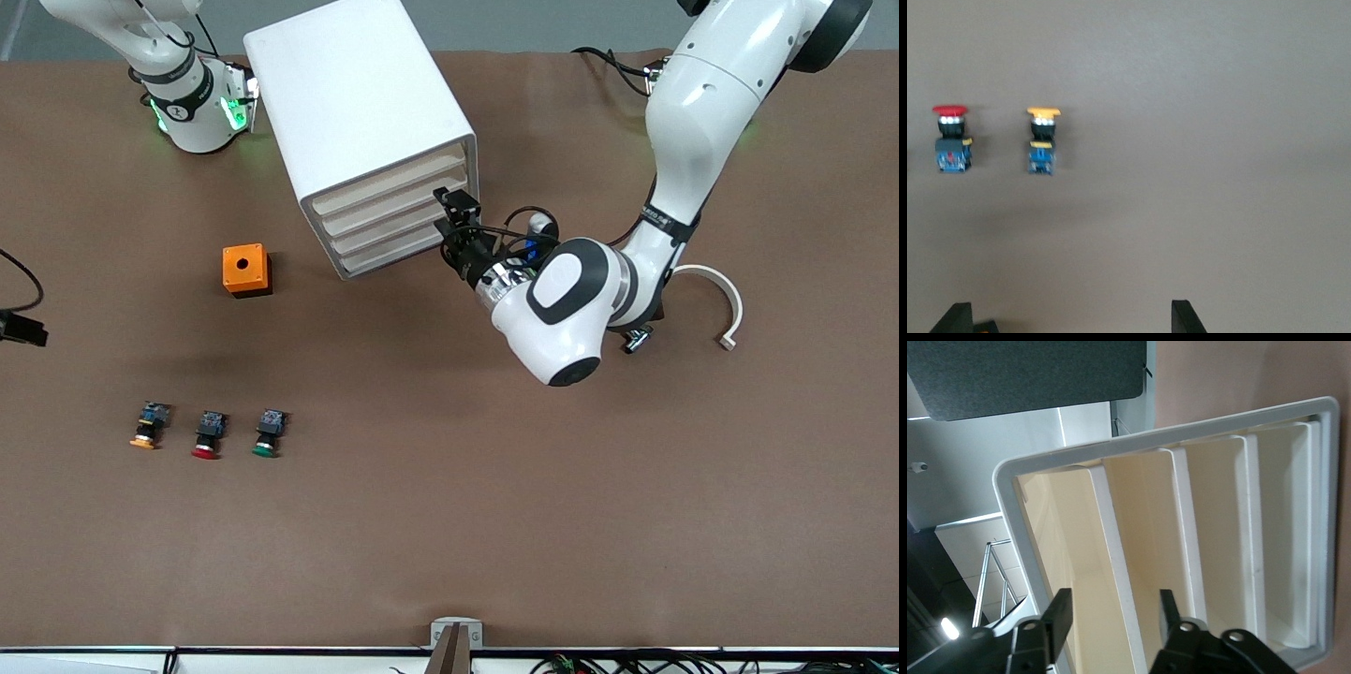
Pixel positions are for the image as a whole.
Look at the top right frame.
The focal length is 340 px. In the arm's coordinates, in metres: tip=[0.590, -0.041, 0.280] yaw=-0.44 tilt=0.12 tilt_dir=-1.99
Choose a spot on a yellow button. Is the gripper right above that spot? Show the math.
Yellow button: pixel (1042, 137)
Going straight down, the gripper lands at: (1082, 177)
Gap right in the image ≈ -0.045 m
Gap up in the image ≈ 0.056 m
Image right, in the arm's axes = (cos(yaw), sin(yaw)) = (cos(-0.44), sin(-0.44)) = (0.905, -0.426)
Image up, in the arm's axes = (-sin(yaw), cos(yaw)) = (0.426, 0.905)
Move = gap right · image right + gap up · image up = -0.045 · (0.905, -0.426) + 0.056 · (0.426, 0.905) = (-0.017, 0.070) m
Target = tip + move = (0.590, -0.041) + (-0.017, 0.070) = (0.573, 0.029) m
Distance to move = √((-0.017)² + 0.070²) = 0.072 m
Lined up (within 0.02 m)? 0.072 ≥ 0.02, so no
